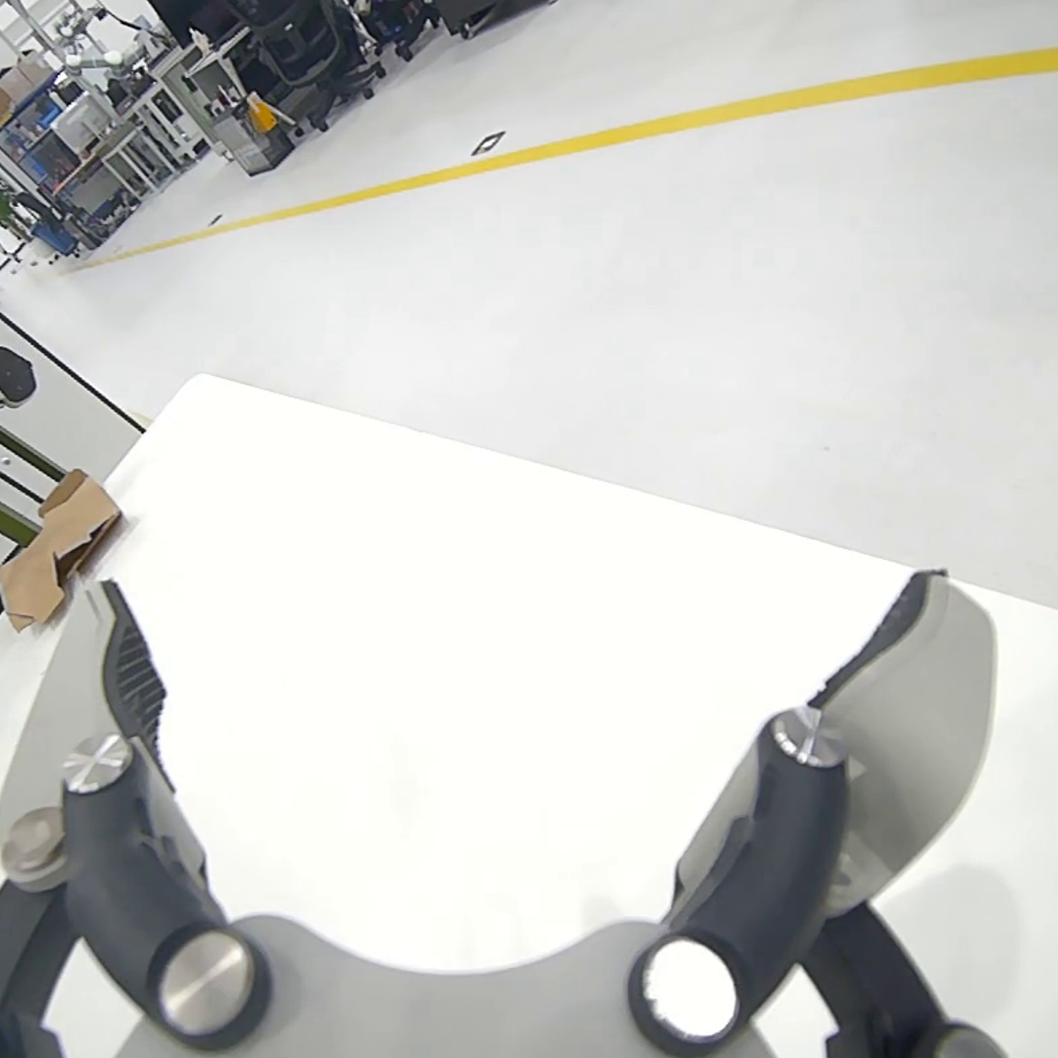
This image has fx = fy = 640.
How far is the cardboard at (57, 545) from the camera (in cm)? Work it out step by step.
Actual size ≈ 16.7 cm
Edges: (9, 619), (99, 483)
Apparent size = sqrt((99 - 9)^2 + (619 - 483)^2) = 163 px
Depth = focal length * actual size / apparent size = 640 * 16.7 / 163 = 65.6 cm
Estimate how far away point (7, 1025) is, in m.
0.07
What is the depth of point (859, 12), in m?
1.62
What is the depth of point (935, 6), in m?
1.47
